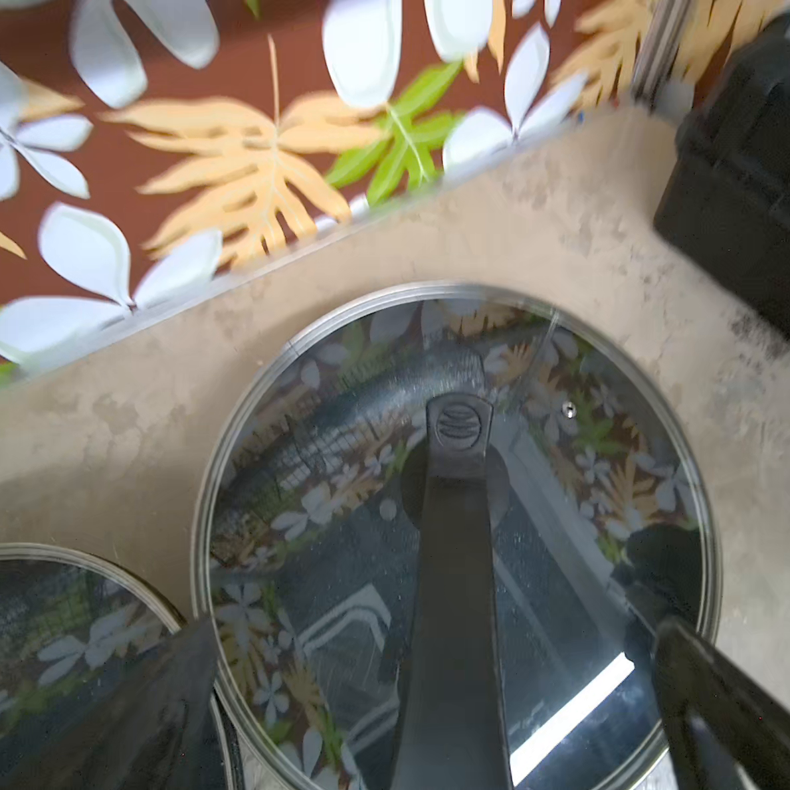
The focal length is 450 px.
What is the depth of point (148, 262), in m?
0.446
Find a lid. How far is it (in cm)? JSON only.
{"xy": [565, 400], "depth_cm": 32.7}
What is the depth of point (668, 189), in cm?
45.4
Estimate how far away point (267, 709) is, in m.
0.228
